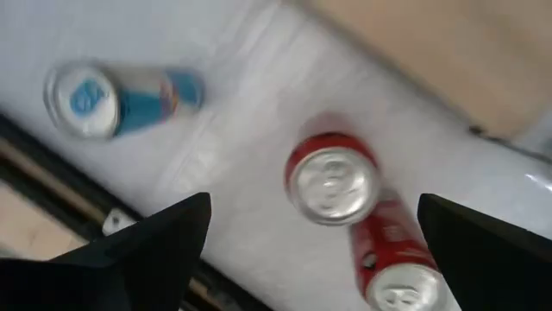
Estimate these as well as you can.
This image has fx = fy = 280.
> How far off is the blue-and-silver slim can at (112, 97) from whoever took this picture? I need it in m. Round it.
Its depth is about 0.18 m.
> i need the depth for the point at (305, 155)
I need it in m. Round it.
About 0.18 m from the camera.
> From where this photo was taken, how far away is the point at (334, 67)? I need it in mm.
It's 276 mm away.
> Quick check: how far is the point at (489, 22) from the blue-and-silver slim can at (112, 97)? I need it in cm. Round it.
It's about 28 cm.
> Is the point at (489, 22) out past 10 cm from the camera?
yes
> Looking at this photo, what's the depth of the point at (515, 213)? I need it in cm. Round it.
That's 29 cm.
